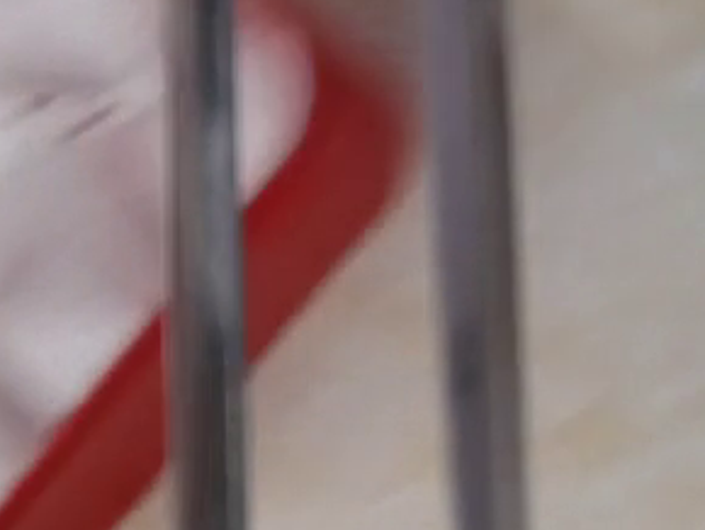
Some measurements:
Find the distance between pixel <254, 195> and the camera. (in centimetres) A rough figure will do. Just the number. 20
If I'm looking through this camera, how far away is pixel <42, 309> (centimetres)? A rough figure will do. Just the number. 25
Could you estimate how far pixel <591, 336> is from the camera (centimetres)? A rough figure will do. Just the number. 24
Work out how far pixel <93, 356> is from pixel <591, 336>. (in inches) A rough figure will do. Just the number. 4
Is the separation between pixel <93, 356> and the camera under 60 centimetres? Yes.
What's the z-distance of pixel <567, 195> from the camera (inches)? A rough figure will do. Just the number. 9
